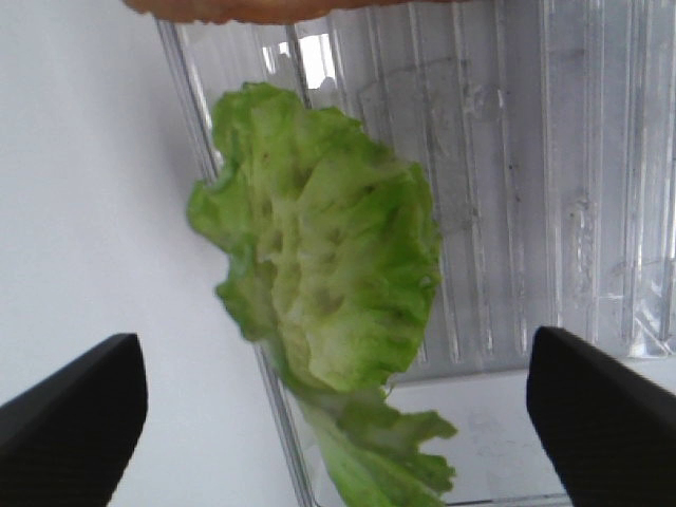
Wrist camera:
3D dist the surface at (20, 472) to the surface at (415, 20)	12.6 cm
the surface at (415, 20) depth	13.6 cm
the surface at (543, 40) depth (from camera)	13.7 cm
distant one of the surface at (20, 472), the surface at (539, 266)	the surface at (539, 266)
